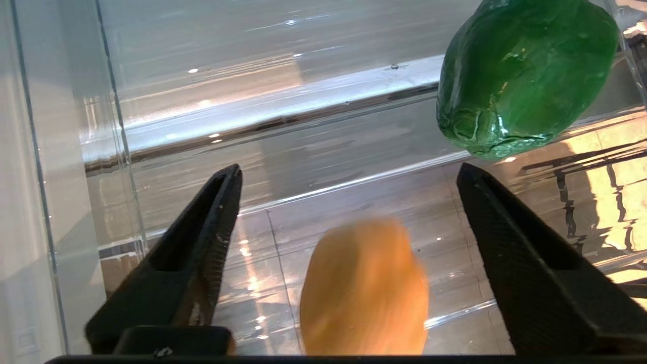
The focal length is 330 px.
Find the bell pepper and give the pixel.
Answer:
(521, 75)

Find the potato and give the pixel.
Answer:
[364, 288]

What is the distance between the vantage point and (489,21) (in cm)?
15.1

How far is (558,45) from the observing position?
0.138 metres
